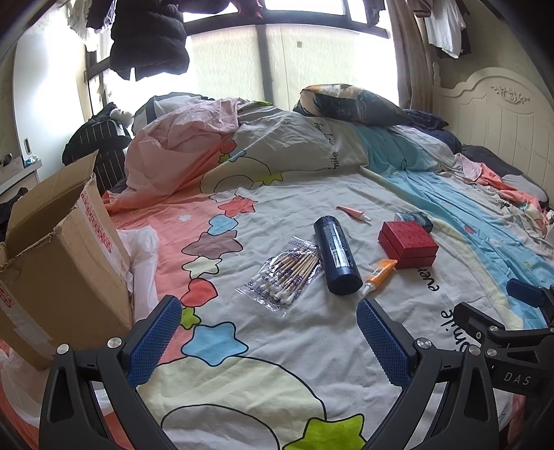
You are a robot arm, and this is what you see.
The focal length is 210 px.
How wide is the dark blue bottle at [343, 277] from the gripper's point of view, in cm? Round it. A gripper closing on the dark blue bottle at [343, 277] needs an opening of about 4 cm.
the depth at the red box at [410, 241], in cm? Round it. From where the picture was taken, the red box at [410, 241] is about 24 cm away.
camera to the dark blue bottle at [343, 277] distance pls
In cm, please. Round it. The dark blue bottle at [343, 277] lies at roughly 22 cm from the camera.
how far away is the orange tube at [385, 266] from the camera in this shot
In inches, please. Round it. From the lens, the orange tube at [385, 266] is about 9 in away.
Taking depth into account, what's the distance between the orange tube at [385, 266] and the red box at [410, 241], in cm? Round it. The red box at [410, 241] lies at a distance from the orange tube at [385, 266] of about 5 cm.
